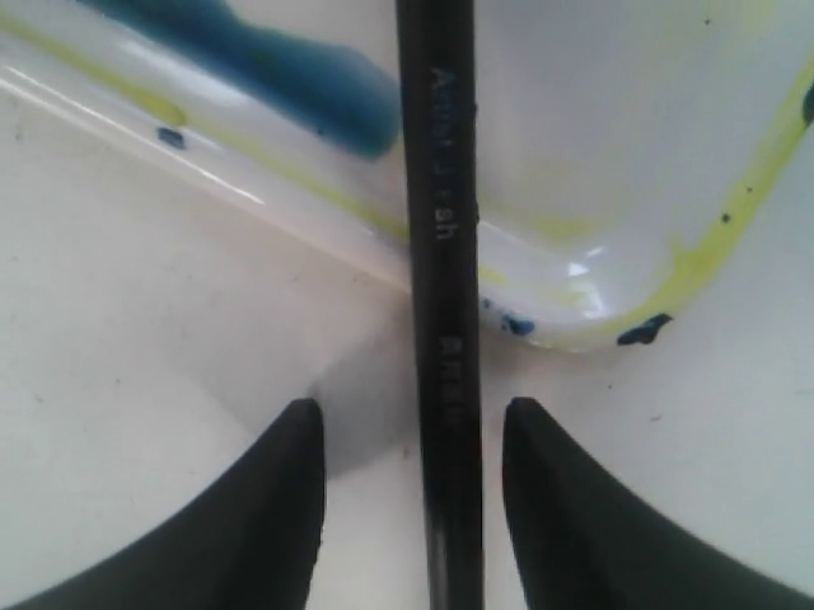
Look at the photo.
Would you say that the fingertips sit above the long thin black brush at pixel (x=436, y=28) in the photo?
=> No.
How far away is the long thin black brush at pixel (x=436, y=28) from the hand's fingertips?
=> Around 74mm, I'd say.
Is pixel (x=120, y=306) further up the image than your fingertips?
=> Yes.
